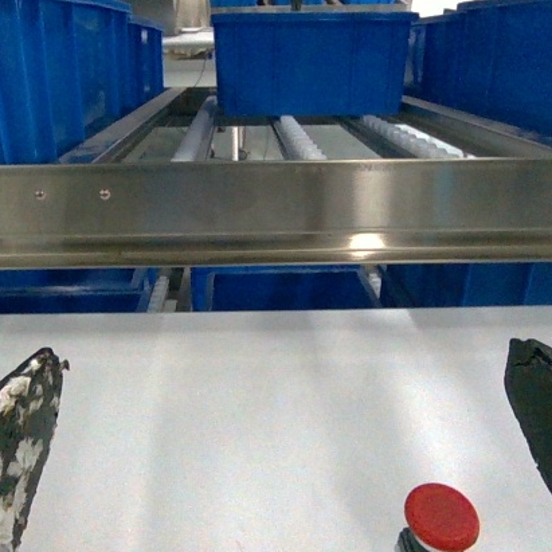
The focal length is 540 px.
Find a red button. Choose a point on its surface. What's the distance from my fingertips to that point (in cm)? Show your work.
Where the fingertips would meet: pixel (285, 364), depth ≈ 10.0 cm
Red button: pixel (438, 516), depth ≈ 27.6 cm
Forward = object depth - fingertip depth = 27.6 - 10.0 = 17.6 cm
Right of the fingertips ≈ 9.5 cm
Down from the fingertips ≈ 11.9 cm
Straight-line distance = √(forward² + right² + down²) = √(17.6² + 9.5² + 11.9²) = 23.3 cm
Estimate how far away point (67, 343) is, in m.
0.53
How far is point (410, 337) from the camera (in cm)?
53.2
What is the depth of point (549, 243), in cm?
50.4
